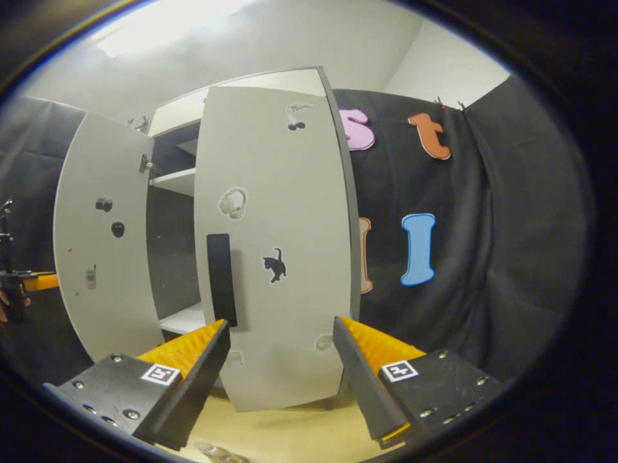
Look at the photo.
Work out how much farther the spot at pixel (454, 265) lies from the camera than the spot at pixel (156, 370) does. Reply in plain English. Answer: Roughly 651 mm.
depth from camera for the spot at pixel (433, 285)
Reply in plain English. Answer: I'd estimate 707 mm.
Out of the spot at pixel (110, 271) and the spot at pixel (196, 121), which one is the farther away? Reply in plain English. Answer: The spot at pixel (196, 121) is further away.
Is it more than 260 mm from the camera to the spot at pixel (335, 285)? Answer: yes
Find the depth of the spot at pixel (420, 211). Reply in plain English. Answer: Its depth is about 717 mm.
If I drew a straight line from the spot at pixel (110, 271) to the spot at pixel (335, 285), how long would it be? Reply in plain English. Answer: It's about 468 mm.
